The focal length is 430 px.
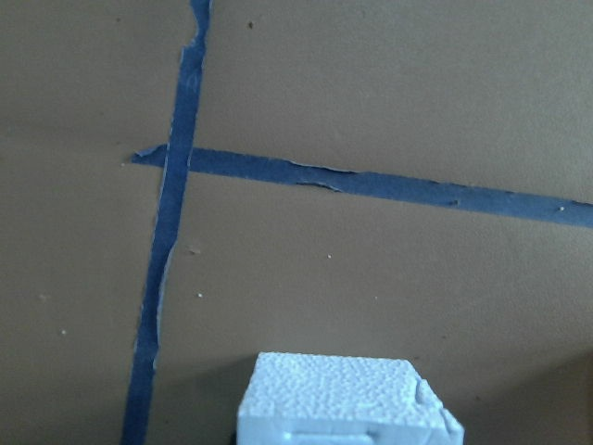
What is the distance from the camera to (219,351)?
172 mm

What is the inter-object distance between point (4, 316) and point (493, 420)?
201 mm

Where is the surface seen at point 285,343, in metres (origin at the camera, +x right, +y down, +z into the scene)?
(-0.005, 0.049, 0.171)

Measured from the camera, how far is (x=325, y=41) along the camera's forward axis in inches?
6.87

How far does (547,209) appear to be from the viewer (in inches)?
6.74

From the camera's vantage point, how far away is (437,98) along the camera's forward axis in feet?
0.57

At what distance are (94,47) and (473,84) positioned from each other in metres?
0.15

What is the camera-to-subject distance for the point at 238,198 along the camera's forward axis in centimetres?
17.3

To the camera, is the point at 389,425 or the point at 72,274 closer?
the point at 389,425

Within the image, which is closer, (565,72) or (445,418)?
(445,418)

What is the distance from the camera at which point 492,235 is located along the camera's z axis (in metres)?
0.17

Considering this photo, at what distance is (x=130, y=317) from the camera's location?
0.17 m

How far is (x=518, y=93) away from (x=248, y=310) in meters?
0.14

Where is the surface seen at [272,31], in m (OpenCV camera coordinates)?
(-0.010, -0.078, 0.175)

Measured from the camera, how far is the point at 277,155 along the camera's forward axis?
17.4 centimetres

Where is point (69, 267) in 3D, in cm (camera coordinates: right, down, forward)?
(-9.3, 1.9, 17.4)

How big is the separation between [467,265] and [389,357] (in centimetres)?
4.8

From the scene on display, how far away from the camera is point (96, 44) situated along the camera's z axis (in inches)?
6.93

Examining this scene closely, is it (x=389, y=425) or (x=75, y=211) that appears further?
(x=75, y=211)

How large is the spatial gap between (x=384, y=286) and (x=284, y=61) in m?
0.10

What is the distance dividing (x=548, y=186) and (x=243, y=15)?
0.14 m
